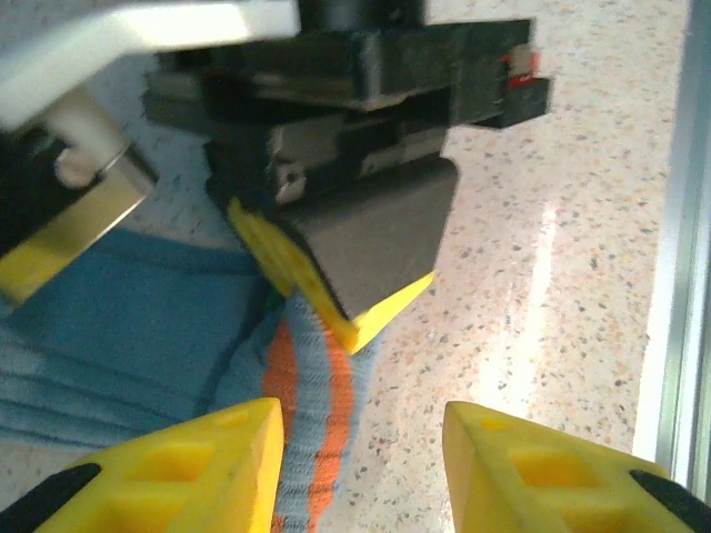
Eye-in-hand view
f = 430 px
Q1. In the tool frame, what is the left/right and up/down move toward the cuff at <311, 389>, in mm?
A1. Move the gripper 15 mm to the left and 22 mm down.

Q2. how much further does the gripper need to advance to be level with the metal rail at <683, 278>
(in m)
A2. It's 0.11 m.

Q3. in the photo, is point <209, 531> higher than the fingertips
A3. No.

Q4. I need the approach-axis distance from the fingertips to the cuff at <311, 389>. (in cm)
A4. Looks like 3 cm.

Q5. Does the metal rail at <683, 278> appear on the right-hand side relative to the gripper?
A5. yes

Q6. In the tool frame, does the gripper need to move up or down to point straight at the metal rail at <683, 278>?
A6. Shift down.

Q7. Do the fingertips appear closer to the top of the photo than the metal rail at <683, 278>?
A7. No.

